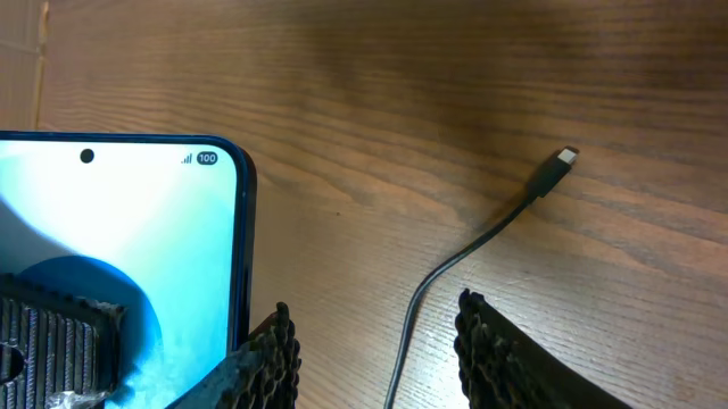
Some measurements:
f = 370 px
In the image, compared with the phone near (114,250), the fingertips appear lower.
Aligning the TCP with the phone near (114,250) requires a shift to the left.
